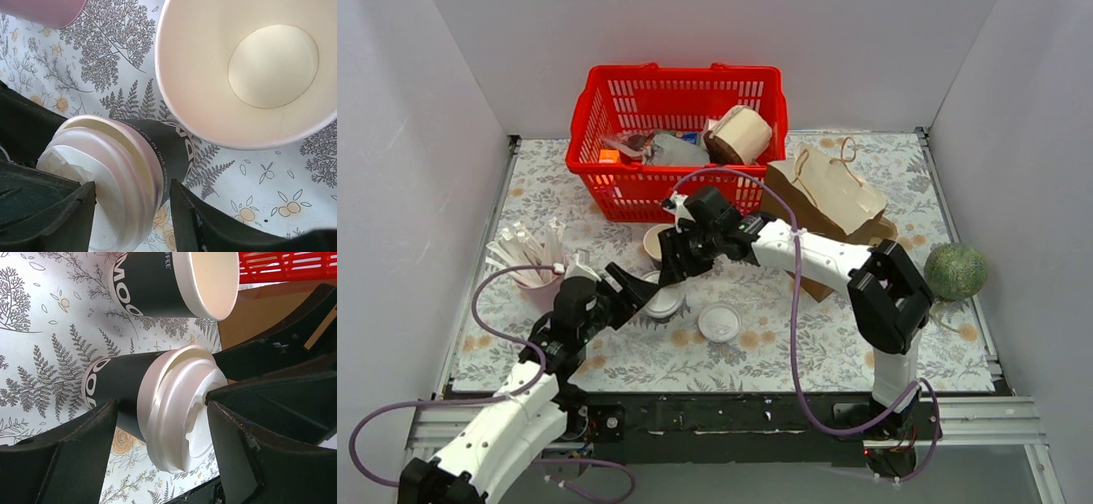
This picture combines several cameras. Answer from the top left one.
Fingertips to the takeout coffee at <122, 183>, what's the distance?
17 millimeters
